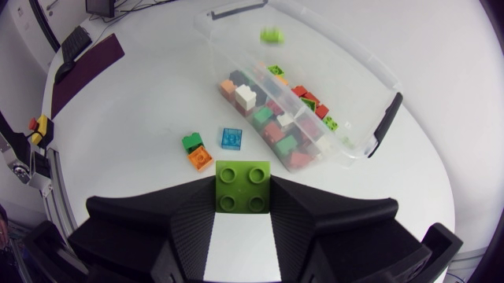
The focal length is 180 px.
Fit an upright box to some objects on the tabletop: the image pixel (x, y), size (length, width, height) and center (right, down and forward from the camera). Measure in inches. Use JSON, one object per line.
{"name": "orange toy brick", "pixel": [200, 159], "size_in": [1.4, 1.2, 0.9], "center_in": [-3.3, 1.3, 11.4]}

